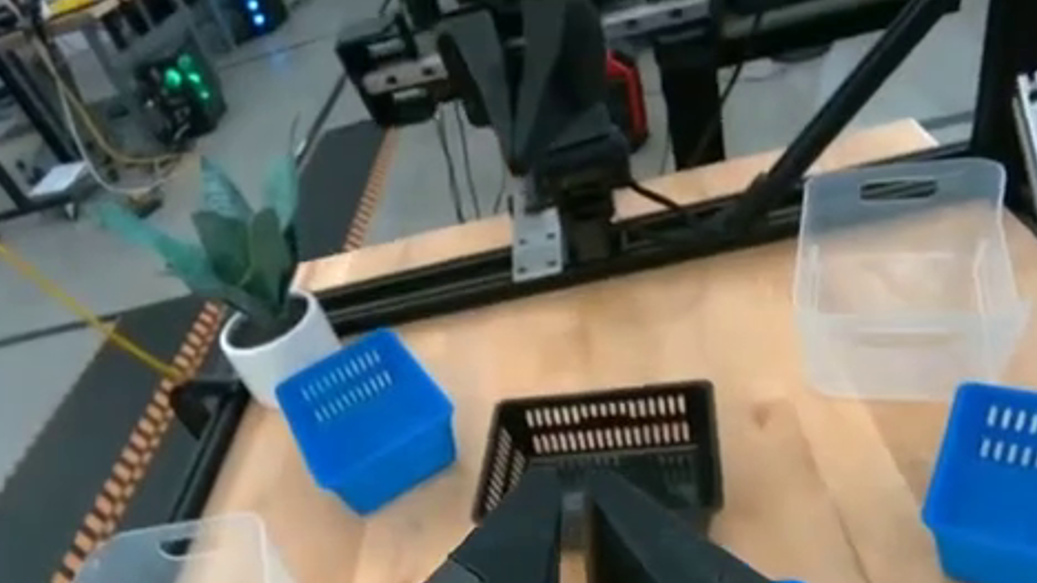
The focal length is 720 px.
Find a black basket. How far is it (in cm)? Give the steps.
Location: (630, 431)
Edge pixels: (482, 478), (718, 454)
Size in the image = √((718 − 482)² + (478 − 454)²) = 237 px
Actual size ≈ 16.0 cm
Depth = focal length × actual size / size in the image = 720 × 16.0 / 237 = 48.6 cm
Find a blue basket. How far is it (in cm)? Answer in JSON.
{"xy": [364, 406], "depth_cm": 65.1}
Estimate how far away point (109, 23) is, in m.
4.293
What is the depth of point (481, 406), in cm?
61.4
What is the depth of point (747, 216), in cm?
67.2
